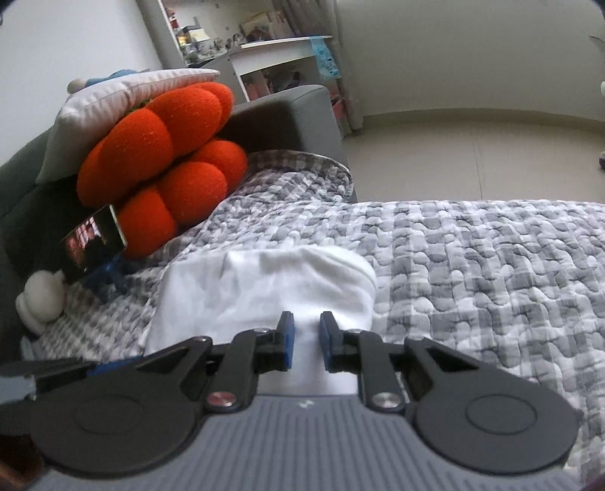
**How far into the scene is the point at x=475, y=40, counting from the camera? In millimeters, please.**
1111 mm

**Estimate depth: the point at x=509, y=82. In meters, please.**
1.177 m

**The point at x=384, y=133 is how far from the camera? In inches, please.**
66.2 in

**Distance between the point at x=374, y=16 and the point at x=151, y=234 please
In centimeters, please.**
186.6 cm

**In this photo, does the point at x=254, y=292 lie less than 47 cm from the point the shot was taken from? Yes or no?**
yes

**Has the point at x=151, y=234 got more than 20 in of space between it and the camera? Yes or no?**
no

